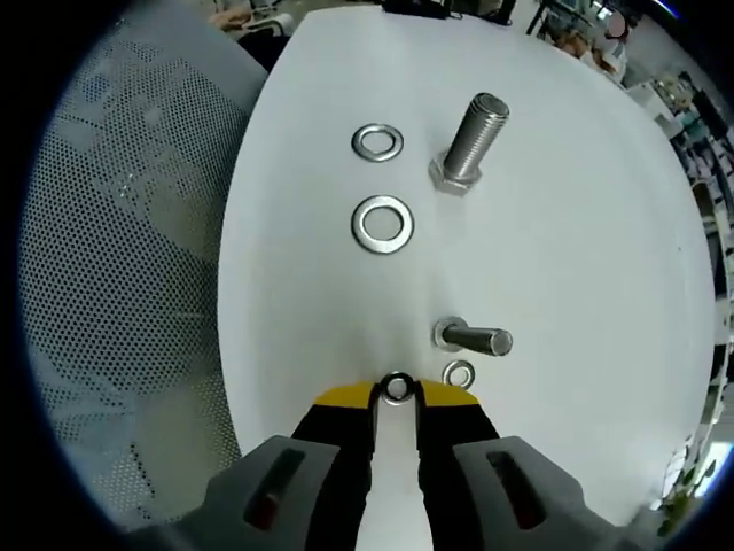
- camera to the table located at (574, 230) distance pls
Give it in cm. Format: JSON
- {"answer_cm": 15.2}
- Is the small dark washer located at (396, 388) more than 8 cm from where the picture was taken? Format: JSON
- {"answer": true}
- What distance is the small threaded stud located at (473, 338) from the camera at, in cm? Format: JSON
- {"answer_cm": 8.8}
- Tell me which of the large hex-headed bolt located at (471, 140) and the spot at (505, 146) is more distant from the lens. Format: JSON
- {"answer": "spot at (505, 146)"}
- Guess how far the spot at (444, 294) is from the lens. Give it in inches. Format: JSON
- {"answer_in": 5.4}
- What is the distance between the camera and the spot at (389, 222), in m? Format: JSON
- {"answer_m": 0.143}
